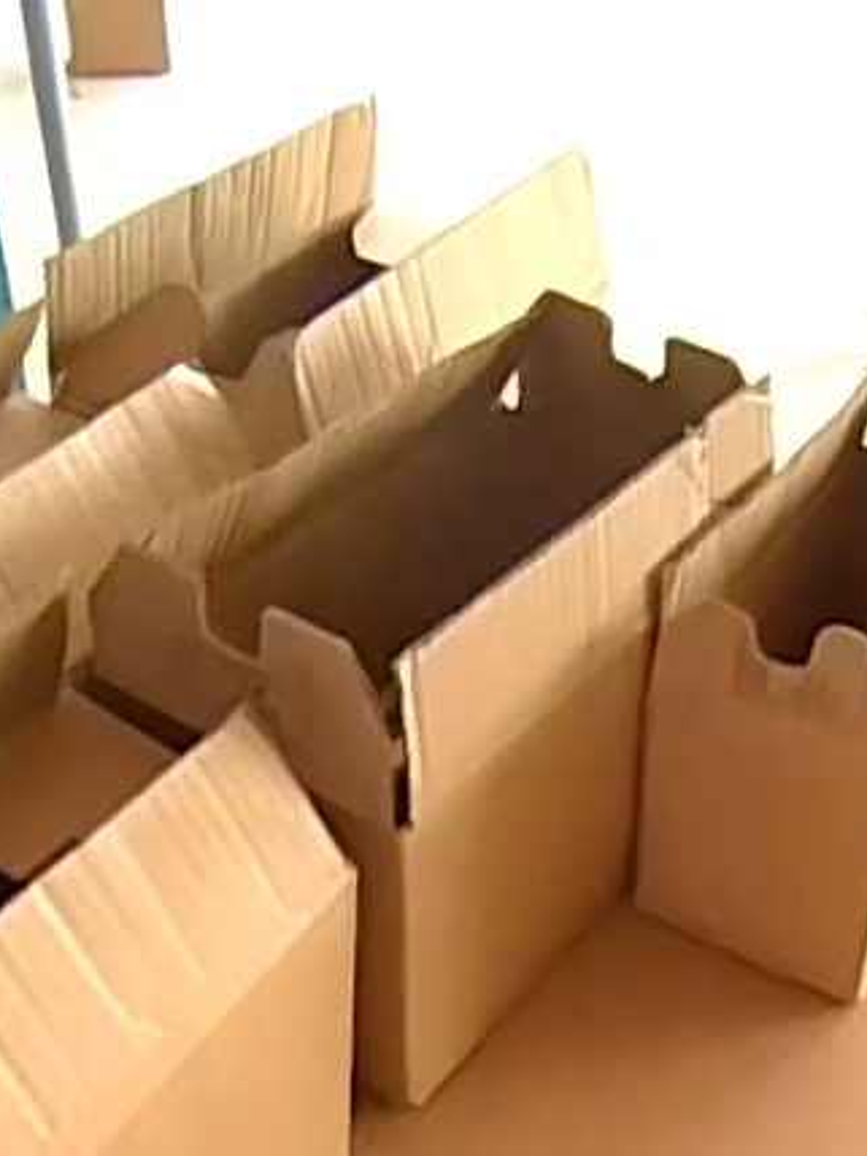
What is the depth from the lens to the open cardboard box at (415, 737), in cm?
63.5
